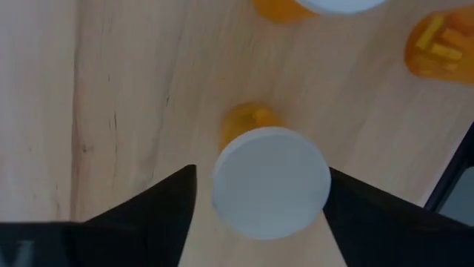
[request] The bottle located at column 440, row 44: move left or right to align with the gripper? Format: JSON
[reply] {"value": "left"}
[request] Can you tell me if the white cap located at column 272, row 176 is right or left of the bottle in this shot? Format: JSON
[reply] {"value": "left"}
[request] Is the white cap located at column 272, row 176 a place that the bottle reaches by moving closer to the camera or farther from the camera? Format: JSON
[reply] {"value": "closer"}
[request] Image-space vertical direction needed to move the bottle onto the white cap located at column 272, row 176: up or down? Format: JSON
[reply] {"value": "down"}
